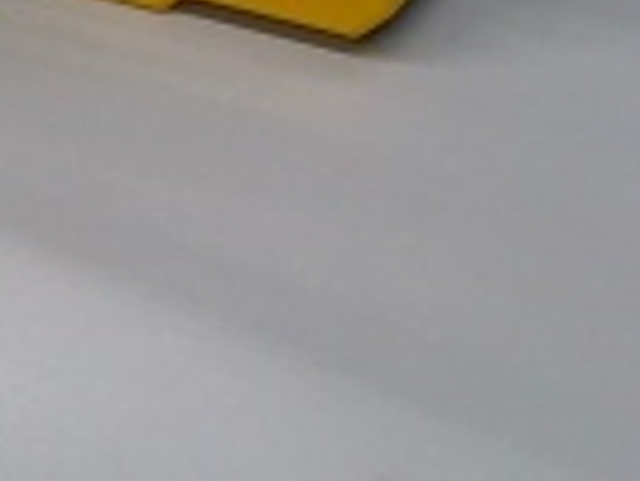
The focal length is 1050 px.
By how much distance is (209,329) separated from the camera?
22.7 cm

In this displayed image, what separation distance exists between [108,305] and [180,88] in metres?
0.088

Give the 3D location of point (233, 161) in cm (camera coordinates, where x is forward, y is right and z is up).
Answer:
(27.2, -2.3, 2.1)

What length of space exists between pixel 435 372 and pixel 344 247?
0.040 meters

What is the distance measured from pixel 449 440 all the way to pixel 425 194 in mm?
74

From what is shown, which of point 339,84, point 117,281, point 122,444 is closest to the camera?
point 122,444

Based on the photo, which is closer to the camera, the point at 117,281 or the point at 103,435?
the point at 103,435

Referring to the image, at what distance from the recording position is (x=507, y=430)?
0.694 ft

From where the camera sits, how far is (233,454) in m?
0.203

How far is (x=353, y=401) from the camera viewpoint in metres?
0.214

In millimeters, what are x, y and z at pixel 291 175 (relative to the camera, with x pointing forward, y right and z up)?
(268, -8, 17)

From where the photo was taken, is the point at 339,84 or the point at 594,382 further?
the point at 339,84

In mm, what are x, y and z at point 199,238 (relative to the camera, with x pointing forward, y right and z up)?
(249, -29, 1)

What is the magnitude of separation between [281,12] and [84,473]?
0.530 ft

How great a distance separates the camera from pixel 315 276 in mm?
241

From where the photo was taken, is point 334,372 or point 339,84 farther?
point 339,84

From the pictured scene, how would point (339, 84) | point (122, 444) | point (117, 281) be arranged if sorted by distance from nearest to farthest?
point (122, 444), point (117, 281), point (339, 84)

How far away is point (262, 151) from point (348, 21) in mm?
53

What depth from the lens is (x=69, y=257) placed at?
0.792 ft

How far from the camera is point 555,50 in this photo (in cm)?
31.6

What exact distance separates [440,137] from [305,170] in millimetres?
38

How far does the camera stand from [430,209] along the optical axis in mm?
260

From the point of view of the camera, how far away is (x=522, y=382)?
0.221m
